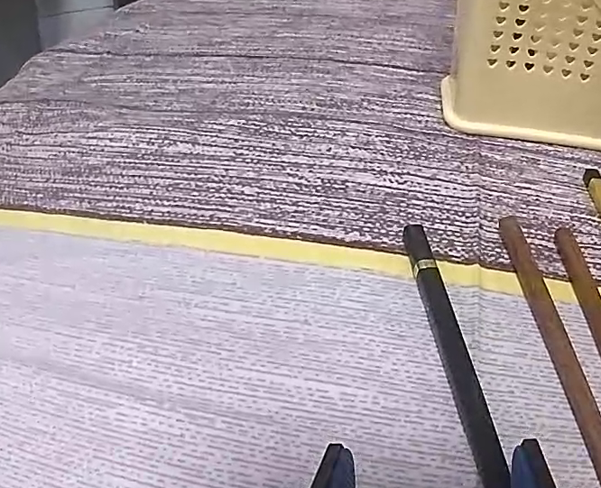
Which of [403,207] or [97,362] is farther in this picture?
[403,207]

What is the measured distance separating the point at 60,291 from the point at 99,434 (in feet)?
0.208

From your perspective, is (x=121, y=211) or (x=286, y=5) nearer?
(x=121, y=211)

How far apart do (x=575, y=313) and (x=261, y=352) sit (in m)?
0.104

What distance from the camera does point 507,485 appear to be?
12.5cm

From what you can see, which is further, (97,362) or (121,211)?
(121,211)

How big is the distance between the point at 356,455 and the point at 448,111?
0.600ft

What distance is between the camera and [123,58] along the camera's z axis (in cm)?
34.4

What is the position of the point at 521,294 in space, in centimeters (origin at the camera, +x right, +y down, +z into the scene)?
(7.4, 1.6, 17.5)

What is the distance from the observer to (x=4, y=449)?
14.2 centimetres

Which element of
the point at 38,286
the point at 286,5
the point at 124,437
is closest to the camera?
the point at 124,437

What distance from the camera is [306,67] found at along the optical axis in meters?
0.312

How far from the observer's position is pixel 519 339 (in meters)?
0.161

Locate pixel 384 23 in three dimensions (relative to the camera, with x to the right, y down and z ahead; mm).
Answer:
(53, -159, 372)

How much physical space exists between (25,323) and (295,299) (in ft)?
0.320

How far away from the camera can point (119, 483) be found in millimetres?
133

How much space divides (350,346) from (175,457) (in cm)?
6.1

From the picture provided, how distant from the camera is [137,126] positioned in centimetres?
26.2

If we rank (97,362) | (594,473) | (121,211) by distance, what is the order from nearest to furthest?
1. (594,473)
2. (97,362)
3. (121,211)

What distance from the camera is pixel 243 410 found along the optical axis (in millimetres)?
148

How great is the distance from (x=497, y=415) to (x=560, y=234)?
0.272 ft

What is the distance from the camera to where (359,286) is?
181mm

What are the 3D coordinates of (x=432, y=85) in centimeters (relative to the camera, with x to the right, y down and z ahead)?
(7.0, -8.9, 29.4)
